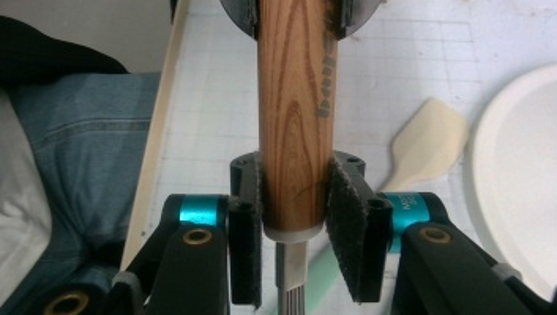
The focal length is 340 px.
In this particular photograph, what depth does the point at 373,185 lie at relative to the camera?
239 millimetres

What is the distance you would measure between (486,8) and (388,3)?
0.267 ft

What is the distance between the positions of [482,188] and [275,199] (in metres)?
0.192

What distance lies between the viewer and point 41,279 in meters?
0.304

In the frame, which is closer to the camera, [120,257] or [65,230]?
[65,230]

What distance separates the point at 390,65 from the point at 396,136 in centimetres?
6.3

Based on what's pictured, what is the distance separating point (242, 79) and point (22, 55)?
22.1 cm

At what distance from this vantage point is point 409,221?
0.239 feet

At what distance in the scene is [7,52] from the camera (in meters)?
0.303

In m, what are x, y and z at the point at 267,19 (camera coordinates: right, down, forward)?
(-0.003, -0.031, 0.077)

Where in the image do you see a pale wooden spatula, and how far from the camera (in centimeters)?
(429,140), 24.8 centimeters

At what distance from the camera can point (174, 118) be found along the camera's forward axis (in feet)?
0.854

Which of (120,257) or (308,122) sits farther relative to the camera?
(120,257)

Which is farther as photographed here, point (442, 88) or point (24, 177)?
point (24, 177)

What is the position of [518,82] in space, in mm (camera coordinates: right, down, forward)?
(174, -54, 260)

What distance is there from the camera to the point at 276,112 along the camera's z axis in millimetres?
81

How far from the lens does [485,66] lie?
279 millimetres

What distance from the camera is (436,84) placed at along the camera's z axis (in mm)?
273

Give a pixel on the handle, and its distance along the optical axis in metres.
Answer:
(295, 98), 0.080 metres
